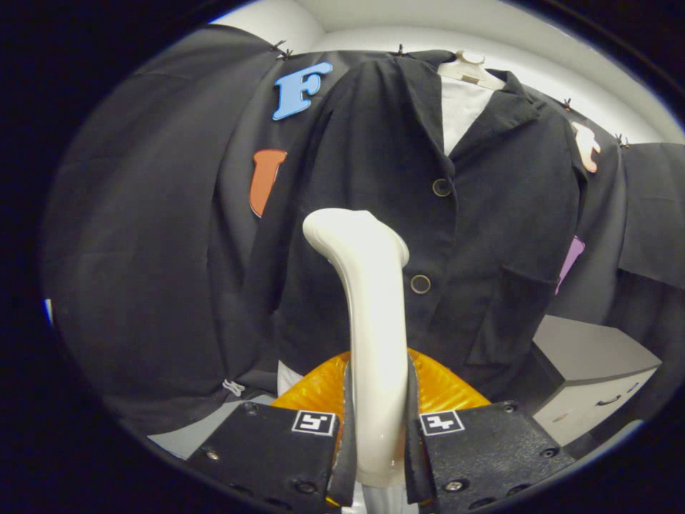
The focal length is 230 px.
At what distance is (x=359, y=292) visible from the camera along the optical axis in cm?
12.4

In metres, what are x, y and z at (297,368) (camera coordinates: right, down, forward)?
(-0.067, 0.171, 0.282)

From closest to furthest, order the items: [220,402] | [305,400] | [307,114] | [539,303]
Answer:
1. [305,400]
2. [539,303]
3. [307,114]
4. [220,402]

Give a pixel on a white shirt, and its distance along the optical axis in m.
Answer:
[459,107], 0.221 m

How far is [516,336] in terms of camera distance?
0.212m

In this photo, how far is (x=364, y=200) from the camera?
0.802ft

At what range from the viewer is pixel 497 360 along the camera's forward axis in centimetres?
21.7

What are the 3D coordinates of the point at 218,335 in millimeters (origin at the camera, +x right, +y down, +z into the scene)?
(-619, 414, 962)

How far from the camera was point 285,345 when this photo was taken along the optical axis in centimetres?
28.7

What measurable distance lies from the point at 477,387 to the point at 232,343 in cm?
112.5

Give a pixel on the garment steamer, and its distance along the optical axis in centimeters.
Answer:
[370,314], 11.6 centimeters

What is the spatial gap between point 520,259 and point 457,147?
16.6 centimetres

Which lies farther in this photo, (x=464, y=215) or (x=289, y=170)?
(x=289, y=170)

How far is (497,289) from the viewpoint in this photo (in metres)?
0.216

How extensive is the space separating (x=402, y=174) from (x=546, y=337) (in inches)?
15.48

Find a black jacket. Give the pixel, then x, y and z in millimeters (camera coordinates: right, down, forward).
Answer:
(491,214), at (162, -57, 217)

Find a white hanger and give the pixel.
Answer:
[464, 68]

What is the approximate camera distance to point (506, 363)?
21.5cm

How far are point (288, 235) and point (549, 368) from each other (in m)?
0.404

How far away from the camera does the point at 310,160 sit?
0.273 meters

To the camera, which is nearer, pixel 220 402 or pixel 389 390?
pixel 389 390
